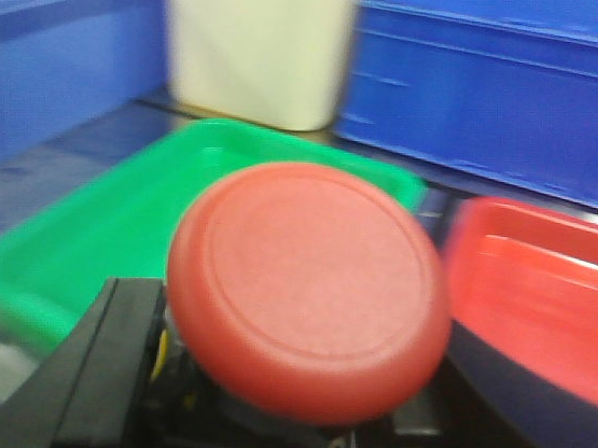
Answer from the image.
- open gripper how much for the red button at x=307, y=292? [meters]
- ~0.044 m
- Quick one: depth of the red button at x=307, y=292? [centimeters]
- ~7.9 cm
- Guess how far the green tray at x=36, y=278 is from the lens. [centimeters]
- ~39.5 cm
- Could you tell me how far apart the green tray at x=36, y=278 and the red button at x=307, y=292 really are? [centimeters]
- ~36.3 cm
